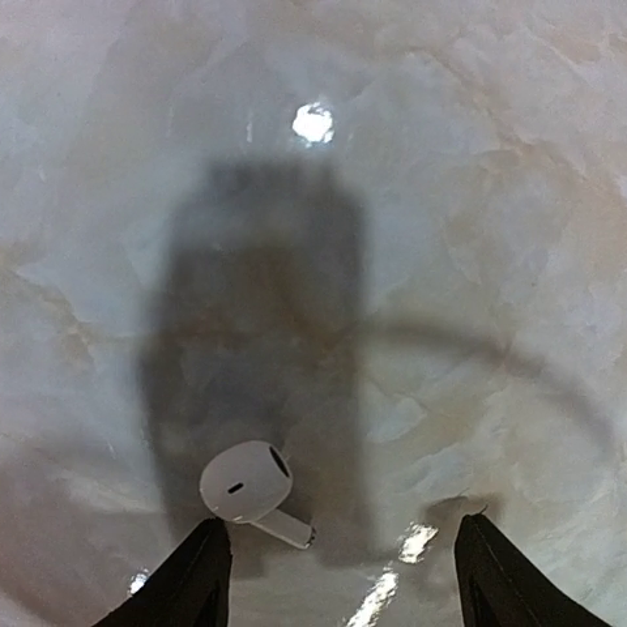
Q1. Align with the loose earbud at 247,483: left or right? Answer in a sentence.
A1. To grasp the loose earbud at 247,483, the jaws have to slide left.

